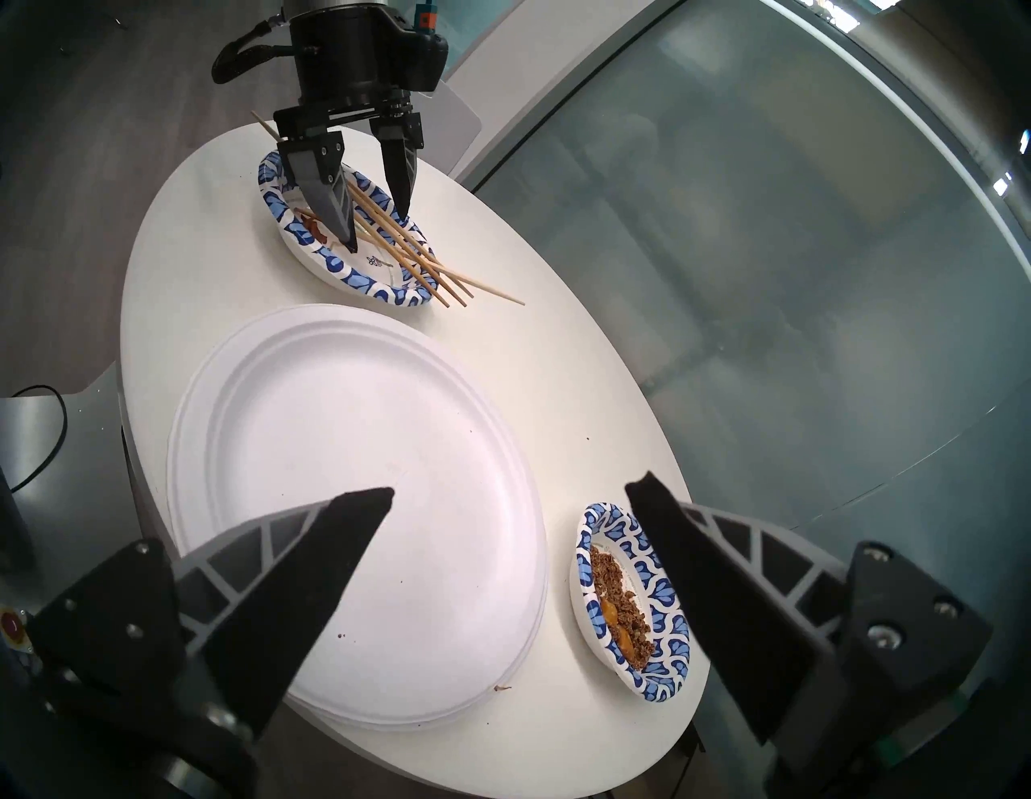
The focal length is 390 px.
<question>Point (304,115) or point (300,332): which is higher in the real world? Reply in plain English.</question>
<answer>Point (304,115) is higher.</answer>
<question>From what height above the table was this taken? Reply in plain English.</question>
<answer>The camera is at 217 mm.</answer>
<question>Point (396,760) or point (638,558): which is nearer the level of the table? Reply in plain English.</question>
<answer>Point (396,760) is lower.</answer>
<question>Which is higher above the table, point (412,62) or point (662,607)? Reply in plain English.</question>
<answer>It's point (412,62).</answer>
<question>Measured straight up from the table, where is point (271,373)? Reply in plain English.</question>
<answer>It's 19 mm up.</answer>
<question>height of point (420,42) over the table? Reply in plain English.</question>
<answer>It's 187 mm up.</answer>
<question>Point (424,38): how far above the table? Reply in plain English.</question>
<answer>It's 191 mm up.</answer>
